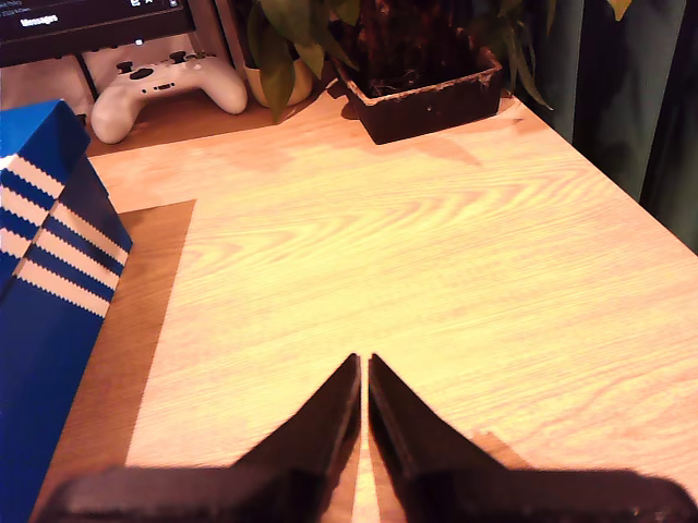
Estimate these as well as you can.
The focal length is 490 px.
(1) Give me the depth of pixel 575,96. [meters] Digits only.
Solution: 0.575
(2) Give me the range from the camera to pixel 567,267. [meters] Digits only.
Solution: 0.297
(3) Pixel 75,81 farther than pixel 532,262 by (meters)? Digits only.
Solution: 0.245
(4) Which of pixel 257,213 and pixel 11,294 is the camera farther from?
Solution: pixel 257,213
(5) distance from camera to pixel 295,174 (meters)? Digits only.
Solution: 0.422
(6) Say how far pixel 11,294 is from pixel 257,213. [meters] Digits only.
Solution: 0.181
